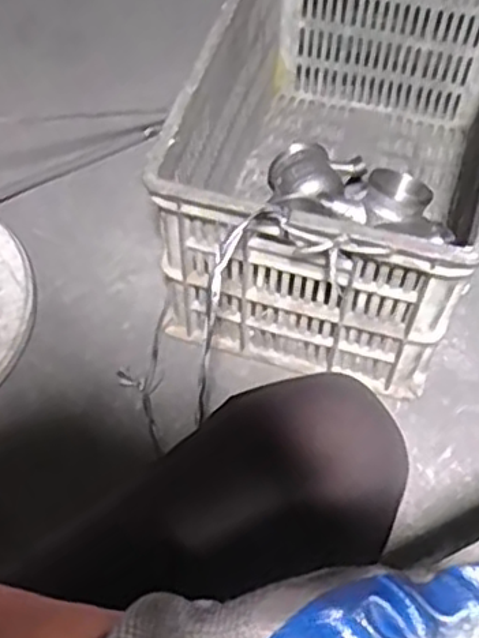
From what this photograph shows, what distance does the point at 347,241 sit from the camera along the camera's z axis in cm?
68.4

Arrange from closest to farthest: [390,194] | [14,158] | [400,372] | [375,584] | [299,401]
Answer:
[375,584] < [299,401] < [400,372] < [390,194] < [14,158]

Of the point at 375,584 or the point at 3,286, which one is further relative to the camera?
the point at 3,286

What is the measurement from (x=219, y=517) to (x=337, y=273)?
390mm

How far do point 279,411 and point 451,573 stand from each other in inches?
8.33

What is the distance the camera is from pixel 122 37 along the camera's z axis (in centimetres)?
126.8

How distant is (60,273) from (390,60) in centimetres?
50.0

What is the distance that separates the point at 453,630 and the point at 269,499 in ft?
0.599

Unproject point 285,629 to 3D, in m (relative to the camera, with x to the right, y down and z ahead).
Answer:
(0.014, 0.090, 0.221)

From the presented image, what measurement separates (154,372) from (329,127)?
17.19 inches

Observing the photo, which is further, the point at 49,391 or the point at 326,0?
the point at 326,0

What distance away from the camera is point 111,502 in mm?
416

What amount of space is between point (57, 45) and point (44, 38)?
2.3cm

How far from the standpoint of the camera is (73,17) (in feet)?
4.043

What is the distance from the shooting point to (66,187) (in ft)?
3.476

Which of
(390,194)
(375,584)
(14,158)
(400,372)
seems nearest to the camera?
(375,584)

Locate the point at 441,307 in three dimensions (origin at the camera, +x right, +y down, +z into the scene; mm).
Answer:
(190, -10, 753)

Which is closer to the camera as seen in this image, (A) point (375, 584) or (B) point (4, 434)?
(A) point (375, 584)

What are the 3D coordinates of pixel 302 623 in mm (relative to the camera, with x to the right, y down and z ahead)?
(18, 89, 222)

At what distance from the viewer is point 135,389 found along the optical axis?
0.889 meters

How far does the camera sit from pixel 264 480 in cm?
39.8

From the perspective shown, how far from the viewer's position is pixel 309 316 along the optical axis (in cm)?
82.0

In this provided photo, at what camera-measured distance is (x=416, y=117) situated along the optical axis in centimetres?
108.0
